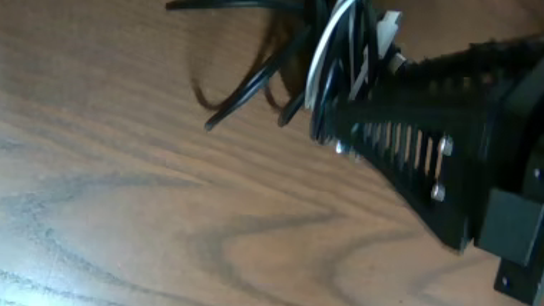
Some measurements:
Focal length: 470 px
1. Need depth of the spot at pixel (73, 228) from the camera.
24.9 centimeters.
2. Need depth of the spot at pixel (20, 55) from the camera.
22.4 centimeters.
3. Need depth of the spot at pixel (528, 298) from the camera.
16.5 centimeters.
